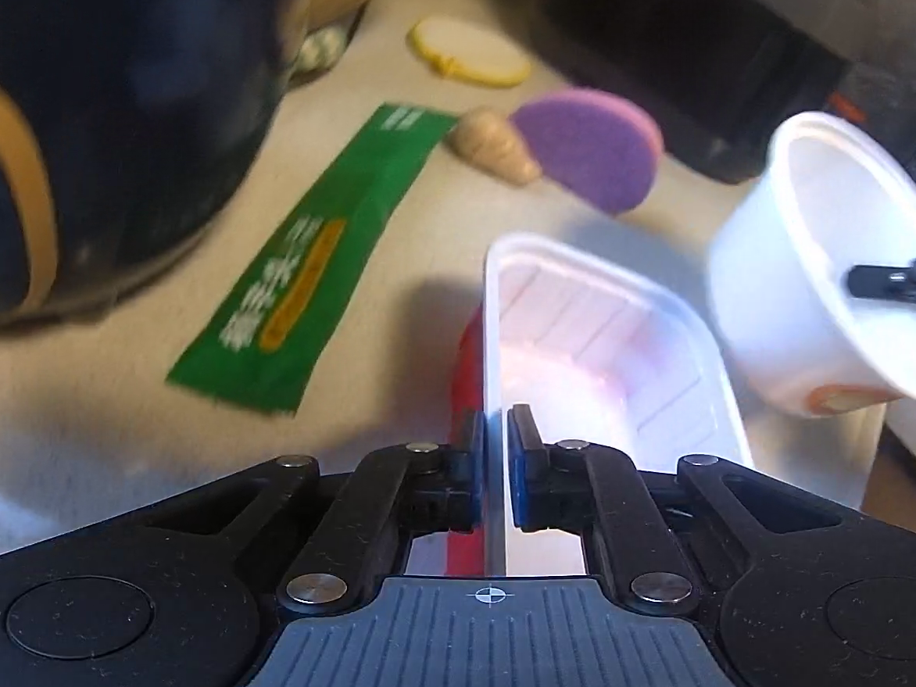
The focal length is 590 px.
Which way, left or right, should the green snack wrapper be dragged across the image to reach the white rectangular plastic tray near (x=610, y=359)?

right

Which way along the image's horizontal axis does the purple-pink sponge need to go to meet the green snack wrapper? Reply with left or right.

left

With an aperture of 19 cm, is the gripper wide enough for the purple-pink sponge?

yes

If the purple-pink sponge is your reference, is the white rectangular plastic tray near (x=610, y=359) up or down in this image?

down

